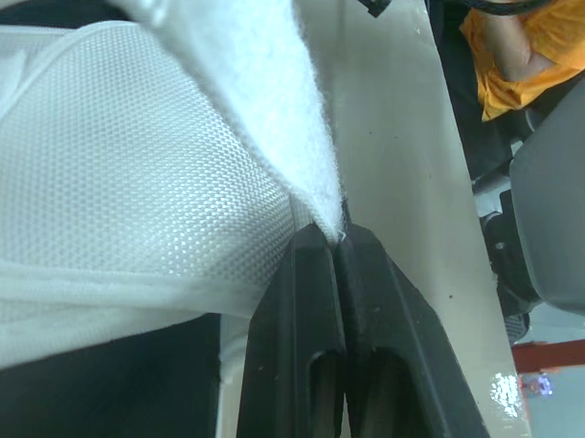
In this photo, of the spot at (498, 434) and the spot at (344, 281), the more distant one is the spot at (498, 434).
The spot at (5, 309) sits 0.078 m from the camera.
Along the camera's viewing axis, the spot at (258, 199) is 0.100 m out.
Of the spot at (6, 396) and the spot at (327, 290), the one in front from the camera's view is the spot at (327, 290).
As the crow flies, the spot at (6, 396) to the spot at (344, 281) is 0.082 m.
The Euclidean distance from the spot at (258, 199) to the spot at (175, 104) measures 0.041 m.
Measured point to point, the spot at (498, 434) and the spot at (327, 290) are 0.180 m apart.
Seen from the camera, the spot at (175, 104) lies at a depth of 0.112 m.
